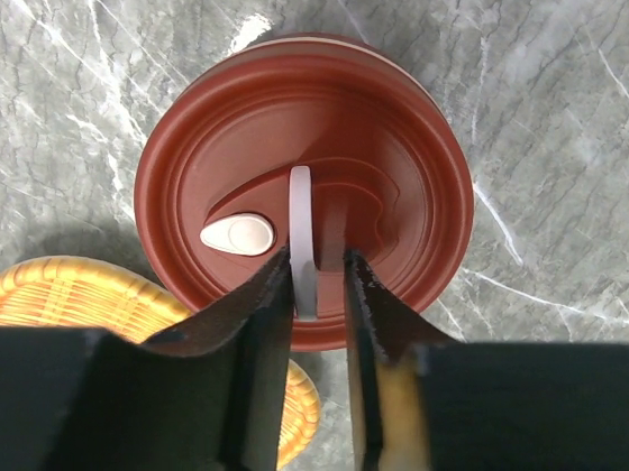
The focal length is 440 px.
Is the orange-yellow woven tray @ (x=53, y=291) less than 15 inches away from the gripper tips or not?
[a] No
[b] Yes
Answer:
b
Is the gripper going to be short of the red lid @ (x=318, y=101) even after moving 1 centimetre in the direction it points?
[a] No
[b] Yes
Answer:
b
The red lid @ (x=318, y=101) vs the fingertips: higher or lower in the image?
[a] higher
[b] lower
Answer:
a
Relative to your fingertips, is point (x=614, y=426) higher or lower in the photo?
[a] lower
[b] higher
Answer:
a
